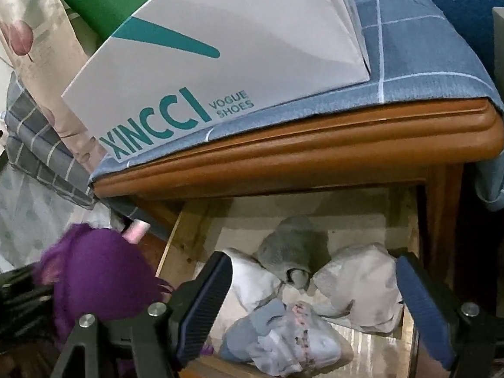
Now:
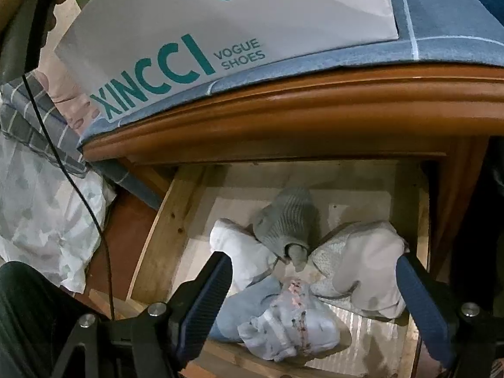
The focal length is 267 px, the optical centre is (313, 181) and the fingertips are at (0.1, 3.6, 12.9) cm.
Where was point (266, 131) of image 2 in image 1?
[258, 172]
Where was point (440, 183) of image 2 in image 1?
[427, 203]
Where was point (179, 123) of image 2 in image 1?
[182, 166]
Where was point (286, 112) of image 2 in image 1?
[273, 156]
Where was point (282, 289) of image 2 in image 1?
[286, 311]
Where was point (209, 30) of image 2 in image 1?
[203, 83]
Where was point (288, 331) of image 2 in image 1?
[292, 348]
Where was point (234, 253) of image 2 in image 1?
[241, 279]
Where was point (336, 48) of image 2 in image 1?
[313, 95]
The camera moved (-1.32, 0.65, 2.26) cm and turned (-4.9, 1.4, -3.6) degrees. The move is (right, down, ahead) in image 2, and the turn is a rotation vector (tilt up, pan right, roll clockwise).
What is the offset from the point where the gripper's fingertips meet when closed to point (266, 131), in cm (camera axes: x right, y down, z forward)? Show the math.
Match in image 1: (258, 172)
Lens distortion: too large to triangulate
Depth by eye ≈ 15.2 cm
Right of the camera = (x - centre x) · depth / focal length = (266 - 313) · 15.2 / 267 = -2.7 cm
Down from the camera = (y - centre y) · depth / focal length = (131 - 181) · 15.2 / 267 = -2.8 cm
Offset = (right, down, depth) - fingertips = (-2.7, -2.8, 15.2) - (0.1, 3.6, 12.9) = (-2.8, -6.4, 2.3) cm
Is that point where the fingertips would close? no
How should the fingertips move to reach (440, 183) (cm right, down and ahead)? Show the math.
Match in image 1: (427, 203)
Lens distortion: too large to triangulate
Depth by eye ≈ 23.1 cm
Right of the camera ≈ 12.0 cm
Down from the camera ≈ 0.2 cm
Offset = (right, down, depth) - fingertips = (12.0, 0.2, 23.1) - (0.1, 3.6, 12.9) = (11.9, -3.4, 10.2) cm
Is that point where the fingertips would close? no
